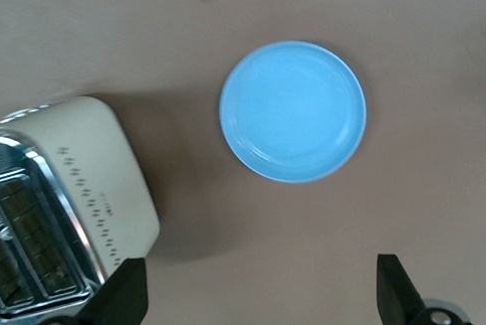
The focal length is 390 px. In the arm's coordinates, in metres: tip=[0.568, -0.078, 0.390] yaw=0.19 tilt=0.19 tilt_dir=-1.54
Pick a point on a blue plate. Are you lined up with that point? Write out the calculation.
Blue plate: pixel (292, 111)
Where the gripper would land: (290, 86)
Offset right in the picture ~ 0.003 m
Offset up in the picture ~ -0.035 m
Picture right, in the arm's axes = (cos(yaw), sin(yaw)) = (cos(0.19), sin(0.19)) = (0.982, 0.189)
Picture up, in the arm's axes = (-sin(yaw), cos(yaw)) = (-0.189, 0.982)
Move = offset right * picture right + offset up * picture up = 0.003 * (0.982, 0.189) + (-0.035) * (-0.189, 0.982) = (0.010, -0.034) m
New position = tip + move = (0.568, -0.078) + (0.010, -0.034) = (0.578, -0.112) m
Distance to move = sqrt(0.010**2 + (-0.034)**2) = 0.035 m
Lined up (within 0.02 m)? 0.035 >= 0.02, so no
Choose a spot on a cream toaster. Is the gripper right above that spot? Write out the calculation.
Cream toaster: pixel (55, 213)
Where the gripper would land: (290, 86)
Offset right in the picture ~ -0.241 m
Offset up in the picture ~ -0.097 m
Picture right, in the arm's axes = (cos(yaw), sin(yaw)) = (cos(0.19), sin(0.19)) = (0.982, 0.189)
Picture up, in the arm's axes = (-sin(yaw), cos(yaw)) = (-0.189, 0.982)
Move = offset right * picture right + offset up * picture up = -0.241 * (0.982, 0.189) + (-0.097) * (-0.189, 0.982) = (-0.218, -0.141) m
New position = tip + move = (0.568, -0.078) + (-0.218, -0.141) = (0.350, -0.219) m
Distance to move = sqrt((-0.218)**2 + (-0.141)**2) = 0.260 m
Lined up (within 0.02 m)? 0.260 >= 0.02, so no
